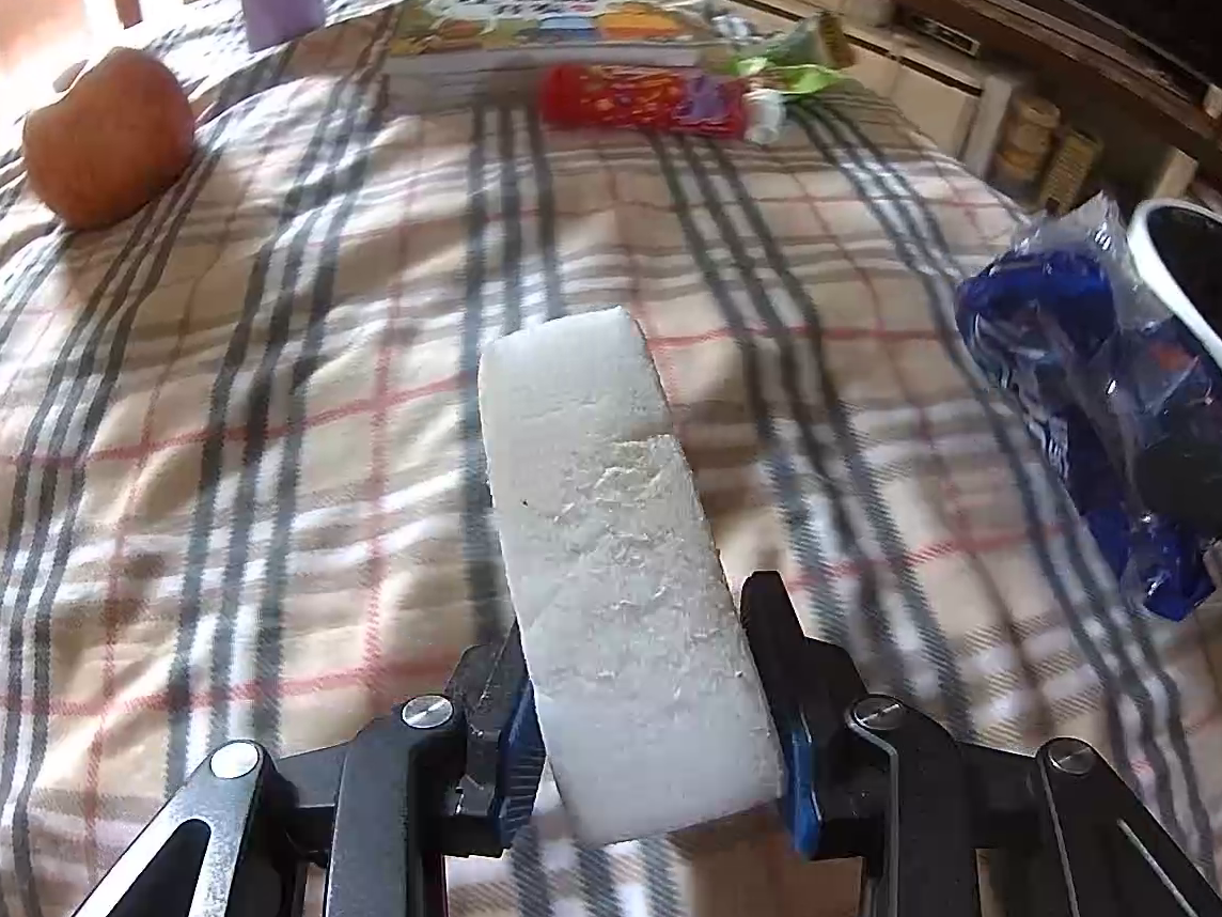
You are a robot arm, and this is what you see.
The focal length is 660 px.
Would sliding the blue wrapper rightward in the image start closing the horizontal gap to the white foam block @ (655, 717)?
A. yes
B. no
B
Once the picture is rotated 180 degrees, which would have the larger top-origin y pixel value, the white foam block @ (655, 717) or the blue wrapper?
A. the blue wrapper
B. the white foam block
A
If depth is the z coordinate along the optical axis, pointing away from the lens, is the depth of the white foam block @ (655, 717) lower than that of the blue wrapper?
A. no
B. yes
B
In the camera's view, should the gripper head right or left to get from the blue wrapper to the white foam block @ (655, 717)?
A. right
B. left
B
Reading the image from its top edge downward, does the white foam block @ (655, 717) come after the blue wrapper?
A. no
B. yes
B
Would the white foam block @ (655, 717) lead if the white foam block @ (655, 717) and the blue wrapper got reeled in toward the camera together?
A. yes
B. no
A
